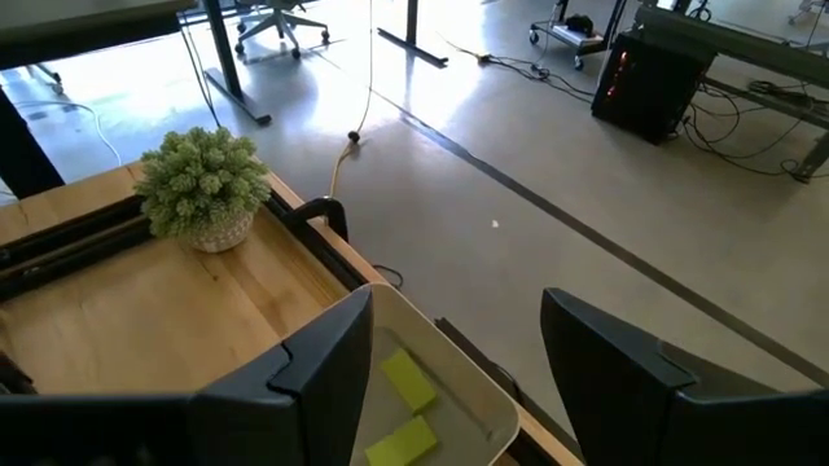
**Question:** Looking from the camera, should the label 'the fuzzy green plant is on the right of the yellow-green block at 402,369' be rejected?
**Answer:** yes

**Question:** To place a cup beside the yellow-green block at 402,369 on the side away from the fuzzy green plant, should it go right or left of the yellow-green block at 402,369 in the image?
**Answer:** right

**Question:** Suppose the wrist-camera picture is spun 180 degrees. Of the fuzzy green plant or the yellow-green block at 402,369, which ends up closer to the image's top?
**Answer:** the yellow-green block

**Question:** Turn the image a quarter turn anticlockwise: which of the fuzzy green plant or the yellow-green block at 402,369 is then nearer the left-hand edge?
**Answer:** the fuzzy green plant

